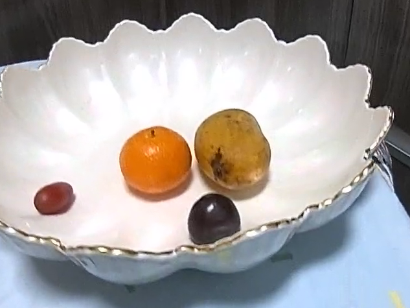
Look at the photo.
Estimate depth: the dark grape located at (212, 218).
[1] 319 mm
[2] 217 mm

2

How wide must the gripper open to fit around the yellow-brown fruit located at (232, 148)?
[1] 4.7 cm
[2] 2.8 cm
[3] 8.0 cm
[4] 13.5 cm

1

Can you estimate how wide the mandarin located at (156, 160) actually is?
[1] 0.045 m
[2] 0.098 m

1

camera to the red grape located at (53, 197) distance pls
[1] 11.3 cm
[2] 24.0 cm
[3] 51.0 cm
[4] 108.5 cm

2

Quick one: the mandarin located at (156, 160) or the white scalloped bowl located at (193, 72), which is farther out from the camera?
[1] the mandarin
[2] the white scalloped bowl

2

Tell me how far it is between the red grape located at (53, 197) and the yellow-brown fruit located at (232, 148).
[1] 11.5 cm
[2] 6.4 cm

1

